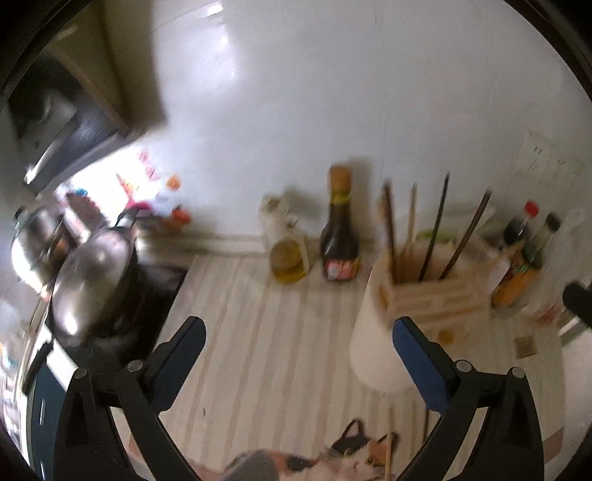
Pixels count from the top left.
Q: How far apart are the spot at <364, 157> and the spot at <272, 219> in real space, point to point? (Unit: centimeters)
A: Around 17.7 cm.
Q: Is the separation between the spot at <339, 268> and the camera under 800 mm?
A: Yes.
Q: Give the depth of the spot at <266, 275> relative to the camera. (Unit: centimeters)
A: Around 48.6 cm.
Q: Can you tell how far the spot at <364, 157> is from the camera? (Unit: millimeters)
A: Around 320 mm.
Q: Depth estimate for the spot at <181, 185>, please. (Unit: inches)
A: Around 16.6 in.
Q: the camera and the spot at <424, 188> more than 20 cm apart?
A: Yes.
